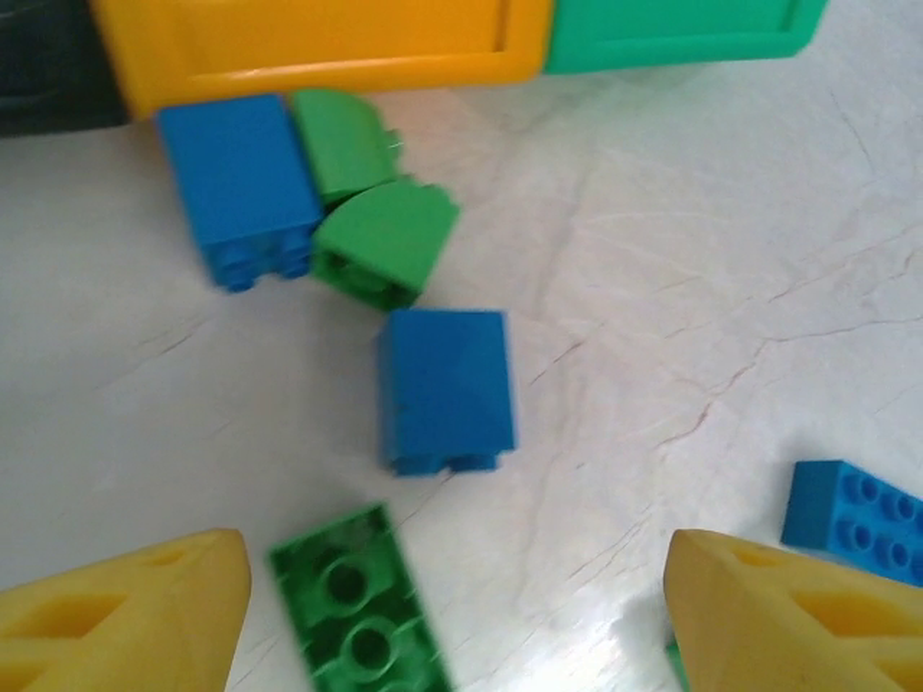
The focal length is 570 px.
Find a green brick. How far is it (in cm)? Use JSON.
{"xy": [348, 590], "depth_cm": 14.0}
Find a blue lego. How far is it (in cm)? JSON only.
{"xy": [251, 201], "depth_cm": 14.3}
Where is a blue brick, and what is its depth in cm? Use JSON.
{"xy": [847, 518], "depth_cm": 18.7}
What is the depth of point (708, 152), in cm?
23.3
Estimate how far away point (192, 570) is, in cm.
7.5
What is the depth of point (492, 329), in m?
0.154
